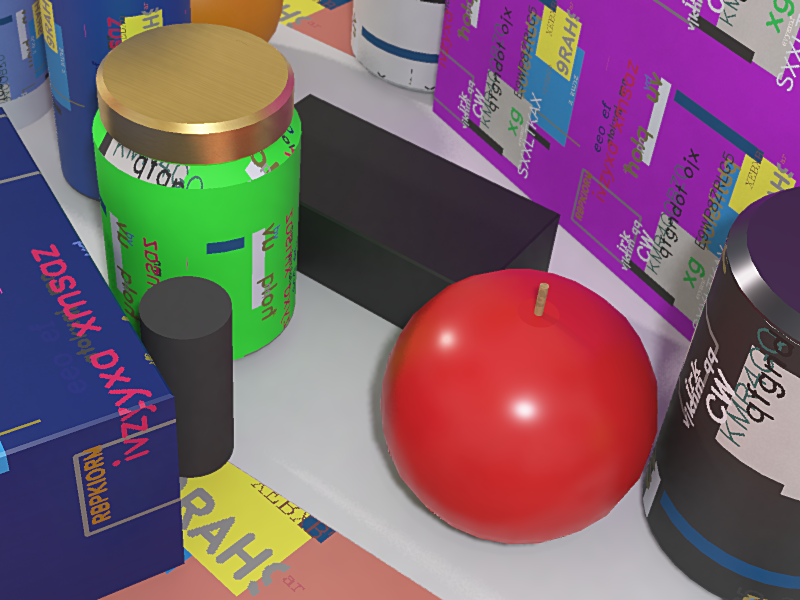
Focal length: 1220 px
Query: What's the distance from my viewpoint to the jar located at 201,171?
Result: roughly 14.2 in
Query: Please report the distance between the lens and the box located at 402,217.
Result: roughly 17.1 in
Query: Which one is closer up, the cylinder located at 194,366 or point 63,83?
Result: the cylinder located at 194,366
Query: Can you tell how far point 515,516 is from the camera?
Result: roughly 13.3 in
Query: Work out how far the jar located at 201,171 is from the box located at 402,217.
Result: roughly 3.7 in
